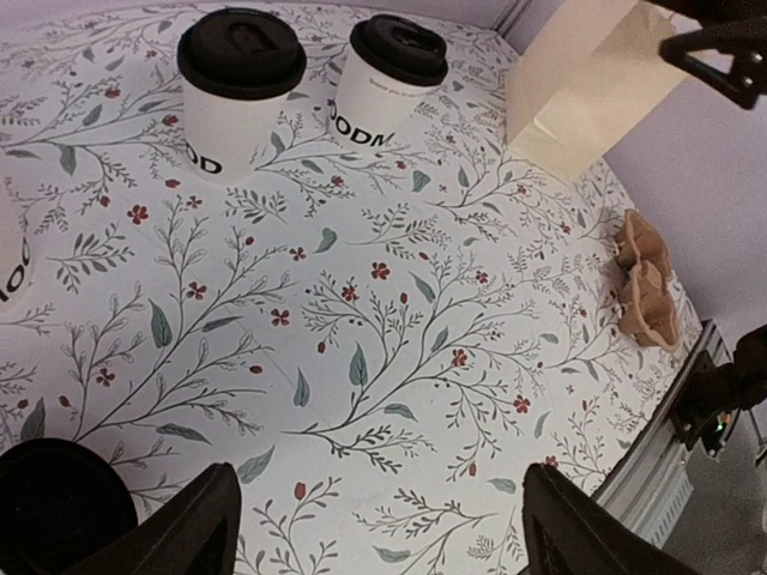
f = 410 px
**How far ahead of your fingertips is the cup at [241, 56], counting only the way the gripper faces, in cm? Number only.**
18.6

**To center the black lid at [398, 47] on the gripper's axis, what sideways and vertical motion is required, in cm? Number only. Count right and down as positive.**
(1.3, -13.1)

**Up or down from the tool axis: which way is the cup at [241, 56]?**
up

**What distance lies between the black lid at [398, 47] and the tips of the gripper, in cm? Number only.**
30.3

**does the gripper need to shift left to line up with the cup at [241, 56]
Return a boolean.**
True

